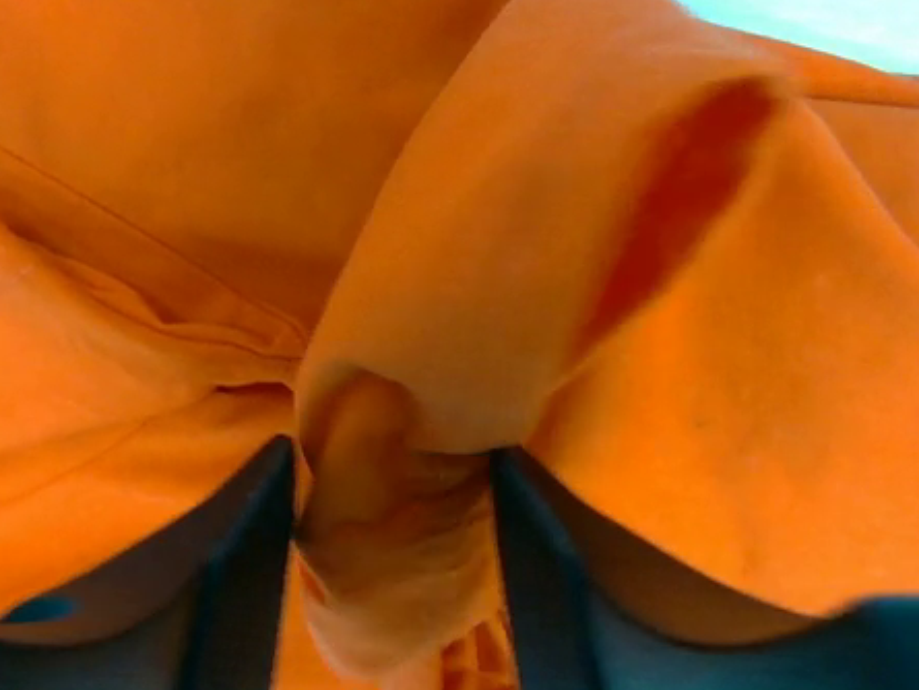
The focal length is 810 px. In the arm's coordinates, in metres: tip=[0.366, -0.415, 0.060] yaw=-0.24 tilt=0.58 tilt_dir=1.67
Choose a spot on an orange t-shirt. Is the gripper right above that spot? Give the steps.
Orange t-shirt: at (118, 131)
Spot straight below the gripper: (390, 461)
Offset right in the image ≈ -0.065 m
Offset up in the image ≈ 0.056 m
Image right, in the arm's axes = (cos(yaw), sin(yaw)) = (cos(-0.24), sin(-0.24)) = (0.971, -0.238)
Image up, in the arm's axes = (-sin(yaw), cos(yaw)) = (0.238, 0.971)
Move = offset right · image right + offset up · image up = -0.065 · (0.971, -0.238) + 0.056 · (0.238, 0.971) = (-0.050, 0.070) m
Target = tip + move = (0.366, -0.415) + (-0.050, 0.070) = (0.316, -0.345) m
Length of the move = √((-0.050)² + 0.070²) = 0.086 m
Lined up (within 0.02 m)? 0.086 ≥ 0.02, so no
